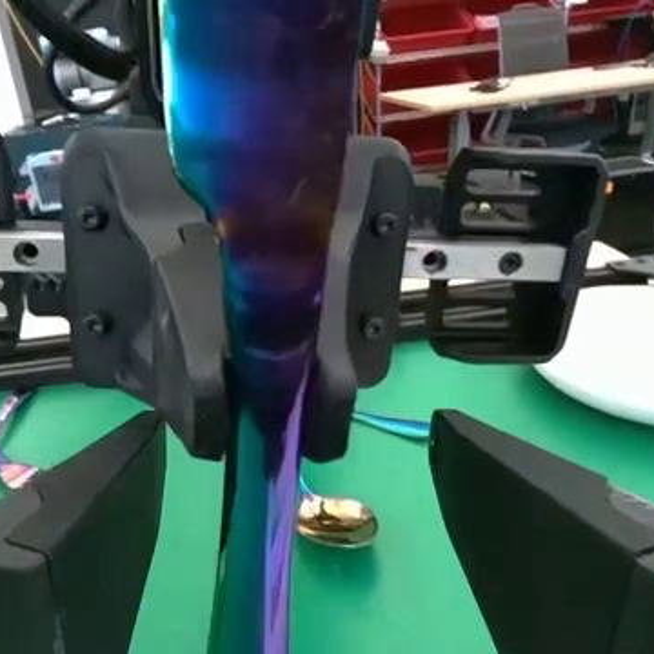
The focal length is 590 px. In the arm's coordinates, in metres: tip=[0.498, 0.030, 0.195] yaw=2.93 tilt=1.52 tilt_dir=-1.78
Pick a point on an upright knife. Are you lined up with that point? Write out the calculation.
Upright knife: at (260, 237)
Going straight down, the gripper lands: below the picture
Offset right in the picture ~ -0.001 m
Offset up in the picture ~ -0.033 m (measured parallel to the ground, though from here the point appears above the landing spot)
Picture right, in the arm's axes = (cos(yaw), sin(yaw)) = (cos(2.93), sin(2.93)) = (-0.978, 0.210)
Picture up, in the arm's axes = (-sin(yaw), cos(yaw)) = (-0.210, -0.978)
Move = offset right * picture right + offset up * picture up = -0.001 * (-0.978, 0.210) + (-0.033) * (-0.210, -0.978) = (0.008, 0.032) m
Goal = tip + move = (0.498, 0.030) + (0.008, 0.032) = (0.506, 0.062) m
Length of the move = sqrt(0.008**2 + 0.032**2) = 0.033 m
Lined up (within 0.02 m)? 0.033 >= 0.02, so no
